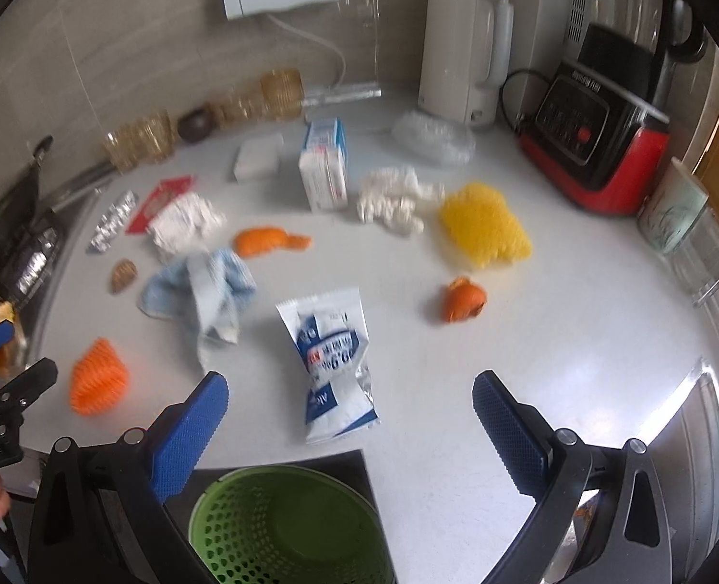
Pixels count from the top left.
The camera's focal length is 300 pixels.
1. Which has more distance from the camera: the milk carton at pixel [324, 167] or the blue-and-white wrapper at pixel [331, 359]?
the milk carton
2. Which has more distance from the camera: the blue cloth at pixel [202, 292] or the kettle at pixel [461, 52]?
the kettle
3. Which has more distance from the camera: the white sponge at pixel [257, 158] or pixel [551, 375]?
the white sponge at pixel [257, 158]
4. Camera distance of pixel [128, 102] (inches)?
about 14.1 inches
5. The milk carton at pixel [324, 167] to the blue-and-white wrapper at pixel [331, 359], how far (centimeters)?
about 18.1 centimeters
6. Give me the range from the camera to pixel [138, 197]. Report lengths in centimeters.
about 37.1 centimeters
